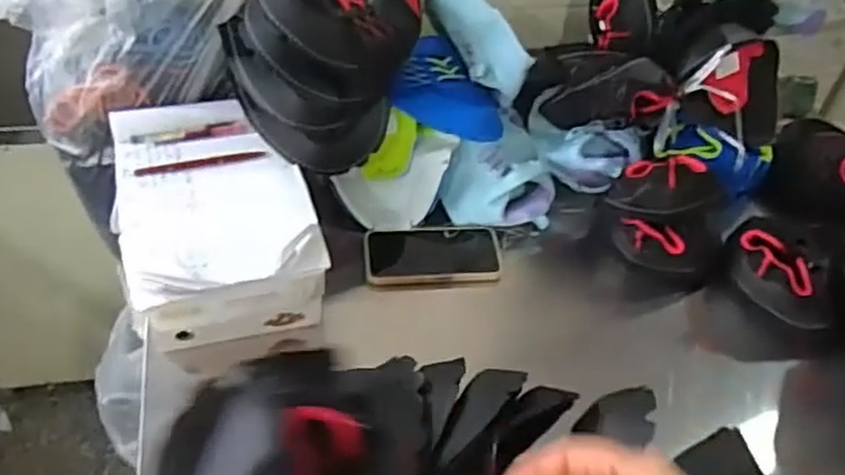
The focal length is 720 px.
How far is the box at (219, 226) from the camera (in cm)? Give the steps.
Edge pixels: (219, 101), (219, 343)
Real span ≈ 27.1 cm
Span in pixels = 343 − 101 = 242 px
Distance = focal length × real span / span in pixels = 720 × 27.1 / 242 = 80.6 cm
